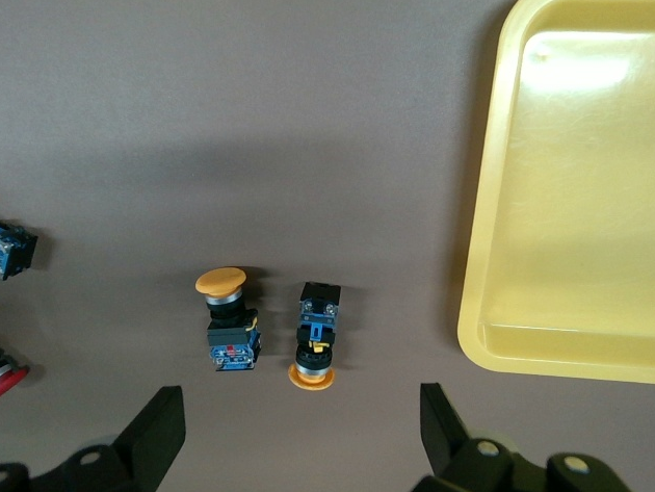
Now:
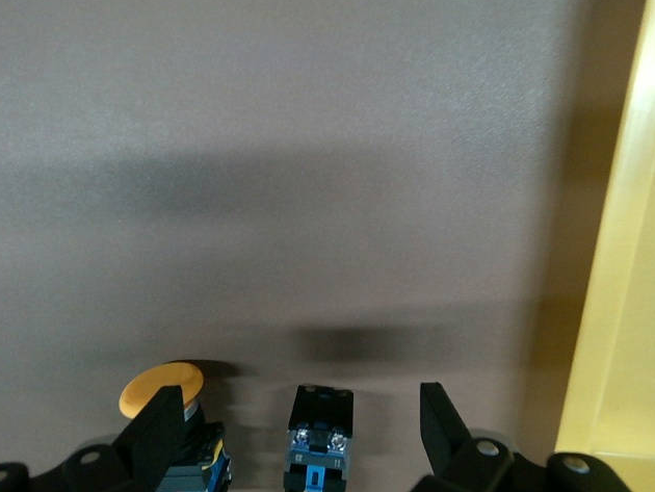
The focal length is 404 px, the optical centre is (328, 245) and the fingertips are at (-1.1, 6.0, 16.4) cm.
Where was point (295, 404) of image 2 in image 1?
[303, 291]
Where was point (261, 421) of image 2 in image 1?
[282, 307]
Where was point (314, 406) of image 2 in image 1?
[315, 291]
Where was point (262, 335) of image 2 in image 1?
[282, 250]
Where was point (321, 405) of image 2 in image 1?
[320, 291]
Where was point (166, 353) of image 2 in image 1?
[220, 262]
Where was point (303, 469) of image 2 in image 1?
[308, 326]
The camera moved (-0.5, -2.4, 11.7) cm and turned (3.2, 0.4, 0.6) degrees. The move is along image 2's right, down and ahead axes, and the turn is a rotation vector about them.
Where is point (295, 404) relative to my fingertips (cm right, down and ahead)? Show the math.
Same point in image 1: (303, 291)
Lens distortion: small
Corrected for the turn = (303, 291) rotated by (-3.2, -0.4, -0.6) degrees = (301, 314)
Parallax in y = 314 - 404 = -90 px
Pixels from centre = 314 - 245 = 69 px
Depth = (focal length · move down - pixels from centre · move ahead) / parallax = (404 · (-2.4) - 69 · 11.7) / (-90) = (-969.6 - 807.3) / (-90) = -1776.9 / (-90) = 19.7 cm
Right of the camera = (x - centre x) · depth / focal length = (295 - 328) · 19.7 / 404 = -1.6 cm
Down from the camera = (y - centre y) · depth / focal length = (404 - 245) · 19.7 / 404 = 7.8 cm
Offset = (right, down, depth) - fingertips = (-1.6, 7.8, 19.7) - (-1.1, 6.0, 16.4) = (-0.5, 1.8, 3.3) cm
If I closed now, would that point be between the fingertips? no
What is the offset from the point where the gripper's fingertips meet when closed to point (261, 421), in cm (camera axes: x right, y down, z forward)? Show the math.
Same point in image 1: (282, 307)
Lens distortion: small
Corrected for the turn = (282, 307) rotated by (-3.2, -0.4, -0.6) degrees = (279, 331)
Parallax in y = 331 - 421 = -90 px
Pixels from centre = 331 - 245 = 86 px
Depth = (focal length · move down - pixels from centre · move ahead) / parallax = (404 · (-2.4) - 86 · 11.7) / (-90) = (-969.6 - 1006.2) / (-90) = -1975.8 / (-90) = 22.0 cm
Right of the camera = (x - centre x) · depth / focal length = (261 - 328) · 22.0 / 404 = -3.6 cm
Down from the camera = (y - centre y) · depth / focal length = (421 - 245) · 22.0 / 404 = 9.6 cm
Offset = (right, down, depth) - fingertips = (-3.6, 9.6, 22.0) - (-1.1, 6.0, 16.4) = (-2.5, 3.6, 5.6) cm
If I closed now, would that point be between the fingertips? no
